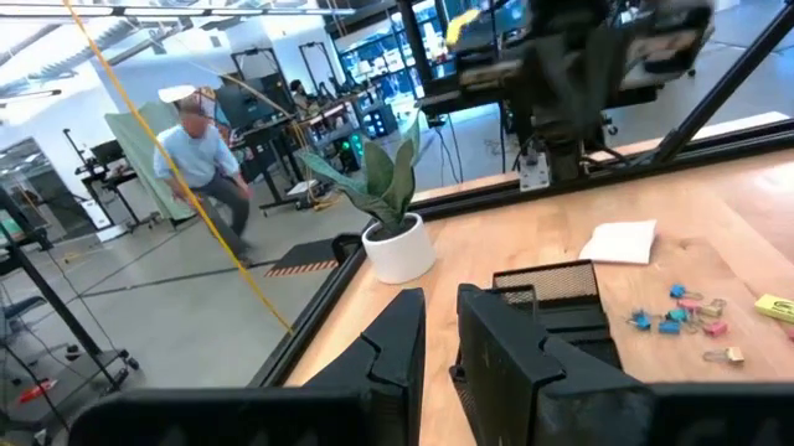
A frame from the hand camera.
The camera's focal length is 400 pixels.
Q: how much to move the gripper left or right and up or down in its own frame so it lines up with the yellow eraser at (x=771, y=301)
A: Move the gripper 0.311 m right and 0.123 m down.
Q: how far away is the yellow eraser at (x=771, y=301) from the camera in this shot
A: It's 0.345 m away.
